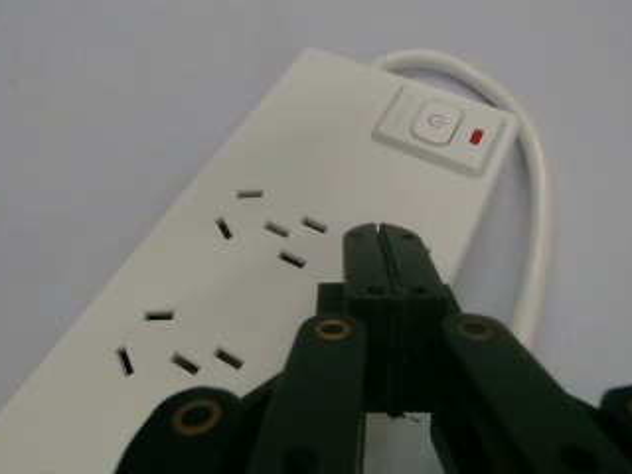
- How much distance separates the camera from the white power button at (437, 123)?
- 5.5 in
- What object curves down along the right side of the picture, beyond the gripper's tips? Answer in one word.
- Cable
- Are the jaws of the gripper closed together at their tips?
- Yes, they are.
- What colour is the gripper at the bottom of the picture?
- The gripper is black.
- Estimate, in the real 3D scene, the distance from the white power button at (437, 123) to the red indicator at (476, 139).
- 0.5 in
